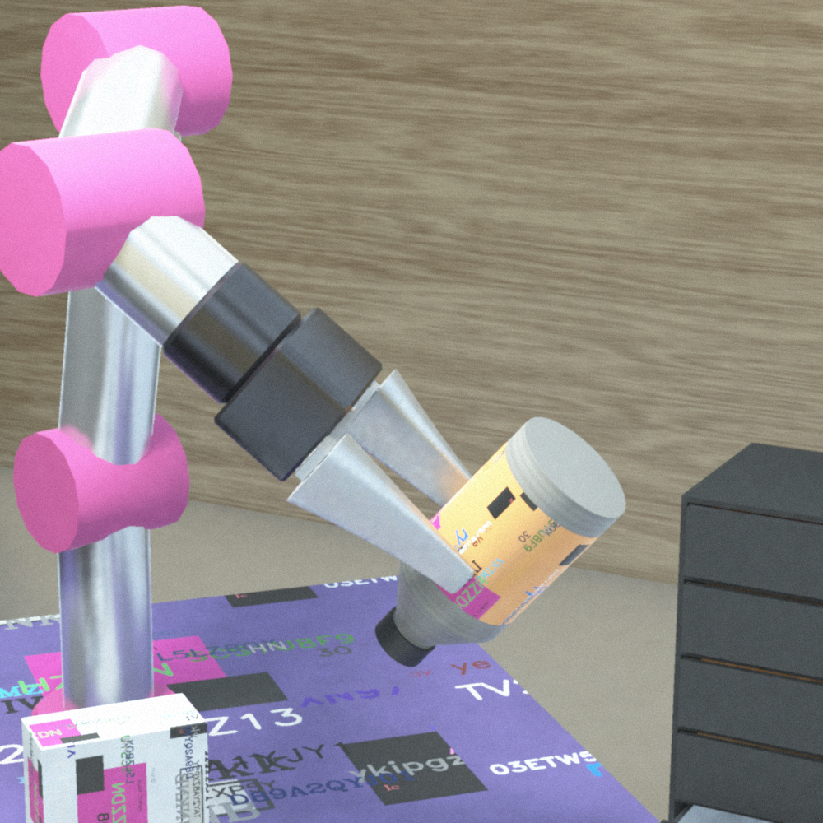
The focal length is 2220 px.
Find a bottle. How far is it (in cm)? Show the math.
Position in the image: (506, 540)
Opposite edges: (387, 654), (593, 449)
Apparent span = sqrt((593 - 387)^2 + (654 - 449)^2) = 291 px
True span: about 14.9 cm
Depth = focal length * true span / apparent span = 2220 * 14.9 / 291 = 113.7 cm
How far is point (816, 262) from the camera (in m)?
3.973
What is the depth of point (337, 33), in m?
4.314
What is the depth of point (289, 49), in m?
4.372
